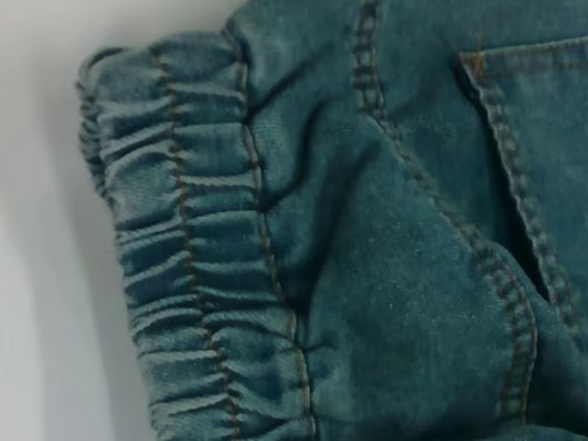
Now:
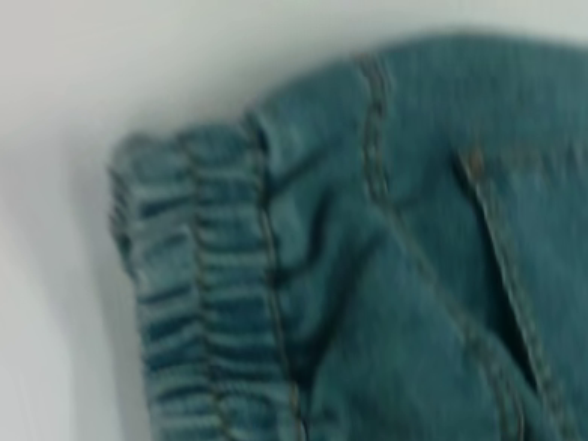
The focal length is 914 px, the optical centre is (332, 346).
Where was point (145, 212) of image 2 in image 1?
[118, 133]
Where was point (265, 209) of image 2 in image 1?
[249, 127]
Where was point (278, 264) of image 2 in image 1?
[265, 185]
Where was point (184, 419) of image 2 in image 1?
[175, 353]
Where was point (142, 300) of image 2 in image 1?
[121, 228]
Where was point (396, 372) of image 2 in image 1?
[397, 291]
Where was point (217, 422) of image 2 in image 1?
[211, 355]
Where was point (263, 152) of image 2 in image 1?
[246, 64]
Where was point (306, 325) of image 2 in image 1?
[297, 249]
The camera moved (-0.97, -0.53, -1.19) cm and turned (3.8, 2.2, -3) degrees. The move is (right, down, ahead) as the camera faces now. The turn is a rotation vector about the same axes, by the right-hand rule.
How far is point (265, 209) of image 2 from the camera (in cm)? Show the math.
In image 1: (249, 127)
Lens distortion: small
Without the rotation = (249, 127) rotated by (-3.8, -2.2, 3) degrees = (225, 185)
Shift in x = 225 - 265 = -40 px
Pixels from centre = 225 - 332 = -107 px
Depth = (focal length × move right - pixels from centre × move ahead) / shift = (914 × (-0.97) - (-107) × (-1.19)) / (-40) = (-886.58 - 127.33) / (-40) = -1013.91 / (-40) = 25.3 cm
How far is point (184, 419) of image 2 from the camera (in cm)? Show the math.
In image 1: (175, 353)
Lens distortion: small
Without the rotation = (175, 353) rotated by (-3.8, -2.2, 3) degrees = (136, 405)
Shift in x = 136 - 184 = -48 px
Pixels from centre = 136 - 332 = -196 px
Depth = (focal length × move right - pixels from centre × move ahead) / shift = (914 × (-0.97) - (-196) × (-1.19)) / (-48) = (-886.58 - 233.24) / (-48) = -1119.82 / (-48) = 23.3 cm
